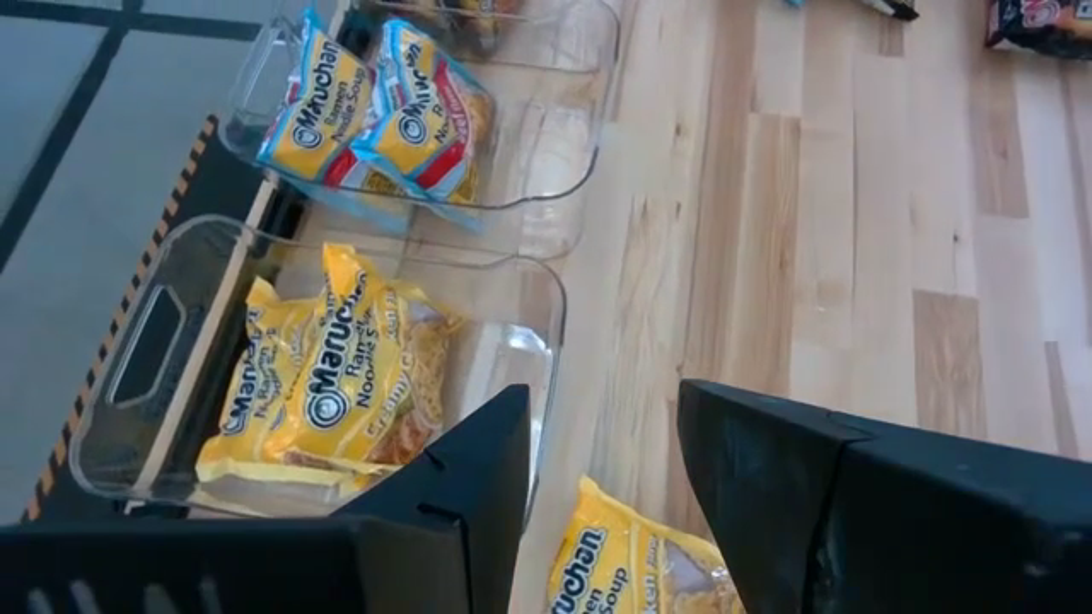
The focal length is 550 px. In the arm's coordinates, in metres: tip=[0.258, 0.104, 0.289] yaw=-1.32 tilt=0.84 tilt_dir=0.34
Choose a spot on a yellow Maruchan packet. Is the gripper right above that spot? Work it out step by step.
Yellow Maruchan packet: pixel (635, 565)
Where the gripper would land: (610, 541)
Error right in the image ≈ 0.014 m
Error up in the image ≈ -0.014 m
Image right, in the arm's axes = (cos(yaw), sin(yaw)) = (cos(-1.32), sin(-1.32)) = (0.248, -0.969)
Image up, in the arm's axes = (-sin(yaw), cos(yaw)) = (0.969, 0.248)
Move = error right × image right + error up × image up = 0.014 × (0.248, -0.969) + (-0.014) × (0.969, 0.248) = (-0.010, -0.017) m
Target = tip + move = (0.258, 0.104) + (-0.010, -0.017) = (0.248, 0.087) m
Length of the move = √((-0.010)² + (-0.017)²) = 0.01972 m
Lined up (within 0.02 m)? 0.01972 < 0.02, so yes
